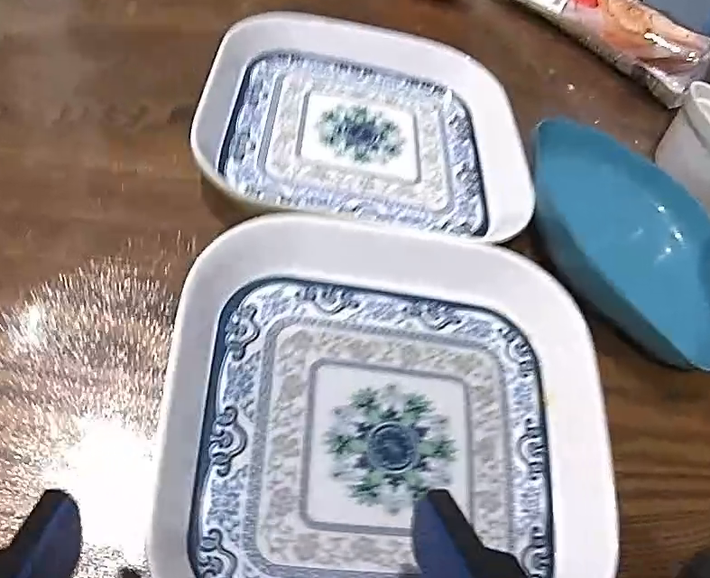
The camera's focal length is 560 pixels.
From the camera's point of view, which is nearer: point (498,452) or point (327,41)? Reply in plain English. In the depth comparison of point (498,452) and point (327,41), the closer one is point (498,452).
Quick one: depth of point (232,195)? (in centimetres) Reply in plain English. From the look of it, point (232,195) is 21.2 cm from the camera.
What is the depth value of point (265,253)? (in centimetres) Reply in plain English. The depth of point (265,253) is 19.8 cm.
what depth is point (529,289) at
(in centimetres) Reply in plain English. In this image, the depth of point (529,289) is roughly 21.4 cm.
